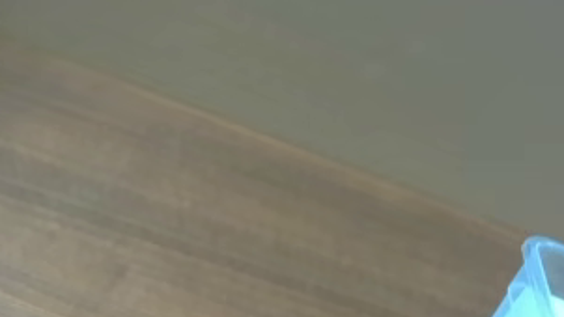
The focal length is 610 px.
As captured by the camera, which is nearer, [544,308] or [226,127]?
[544,308]

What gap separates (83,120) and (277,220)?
0.195 m

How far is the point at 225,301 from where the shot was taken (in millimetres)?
386

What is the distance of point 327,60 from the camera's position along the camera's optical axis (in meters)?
0.594

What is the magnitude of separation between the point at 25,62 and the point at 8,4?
6.8 centimetres

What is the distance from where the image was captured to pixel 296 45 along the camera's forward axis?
1.941ft

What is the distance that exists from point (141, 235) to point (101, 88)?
0.782 ft

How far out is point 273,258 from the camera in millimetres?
446

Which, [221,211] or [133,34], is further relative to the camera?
[133,34]

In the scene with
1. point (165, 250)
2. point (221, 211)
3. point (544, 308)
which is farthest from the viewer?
point (221, 211)

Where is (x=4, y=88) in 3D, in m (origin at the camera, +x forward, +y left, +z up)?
(0.533, 0.250, 0.063)

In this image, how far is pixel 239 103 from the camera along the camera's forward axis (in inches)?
24.52

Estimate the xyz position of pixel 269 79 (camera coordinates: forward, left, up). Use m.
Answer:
(0.609, 0.014, 0.077)

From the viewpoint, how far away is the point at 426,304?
0.465 m

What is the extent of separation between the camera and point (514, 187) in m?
0.625

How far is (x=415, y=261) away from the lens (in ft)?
1.695

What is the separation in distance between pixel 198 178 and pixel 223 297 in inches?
5.83

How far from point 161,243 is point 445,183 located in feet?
1.086

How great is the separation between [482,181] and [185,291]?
0.364 m

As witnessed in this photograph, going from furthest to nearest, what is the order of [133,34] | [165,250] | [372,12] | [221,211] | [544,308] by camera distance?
[133,34]
[372,12]
[221,211]
[165,250]
[544,308]

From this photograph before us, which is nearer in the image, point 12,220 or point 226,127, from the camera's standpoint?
point 12,220

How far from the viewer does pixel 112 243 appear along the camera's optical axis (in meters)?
0.396

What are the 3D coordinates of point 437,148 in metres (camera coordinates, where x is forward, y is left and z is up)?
(0.618, -0.151, 0.009)
